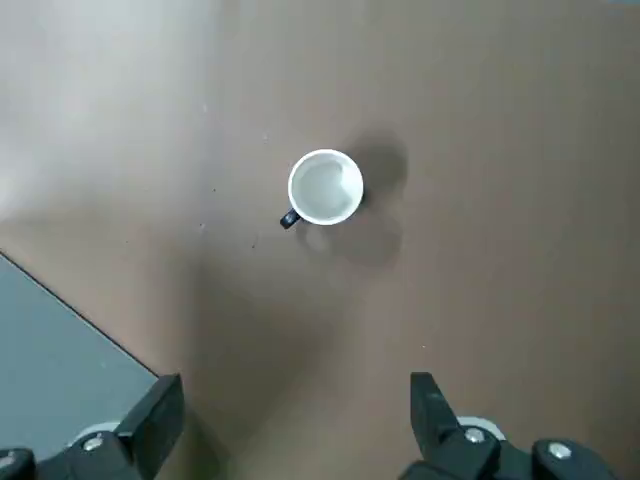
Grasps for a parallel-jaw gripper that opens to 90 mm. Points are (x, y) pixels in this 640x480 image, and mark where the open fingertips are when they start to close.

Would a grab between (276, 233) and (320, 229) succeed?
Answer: No

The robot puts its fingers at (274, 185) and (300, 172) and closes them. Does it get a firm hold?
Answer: No

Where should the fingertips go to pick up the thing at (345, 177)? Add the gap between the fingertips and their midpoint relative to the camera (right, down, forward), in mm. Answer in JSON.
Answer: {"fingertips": [[279, 192], [319, 188]], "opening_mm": 55, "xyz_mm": [-30, -69, 521]}

